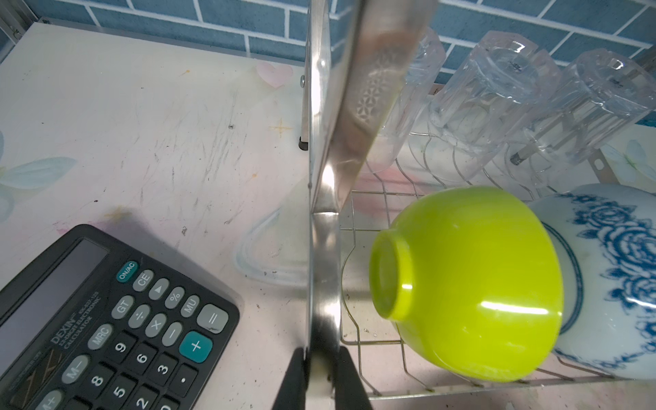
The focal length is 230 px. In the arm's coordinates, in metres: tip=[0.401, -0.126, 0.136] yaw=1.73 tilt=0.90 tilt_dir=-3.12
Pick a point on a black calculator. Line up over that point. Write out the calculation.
Black calculator: pixel (106, 319)
Going straight down, the gripper lands at: (317, 357)
Gap right in the picture ≈ -0.145 m
Gap up in the picture ≈ 0.019 m
Picture right, in the arm's axes = (cos(yaw), sin(yaw)) = (cos(1.73), sin(1.73)) = (-0.159, 0.987)
Picture up, in the arm's axes = (-sin(yaw), cos(yaw)) = (-0.987, -0.159)
Move = gap right × picture right + gap up × picture up = -0.145 × (-0.159, 0.987) + 0.019 × (-0.987, -0.159) = (0.004, -0.146) m
New position = tip + move = (0.401, -0.126) + (0.004, -0.146) = (0.405, -0.272) m
Length of the move = √(0.004² + (-0.146)²) = 0.146 m
Lined up to begin with (within 0.02 m)? 0.146 ≥ 0.02, so no
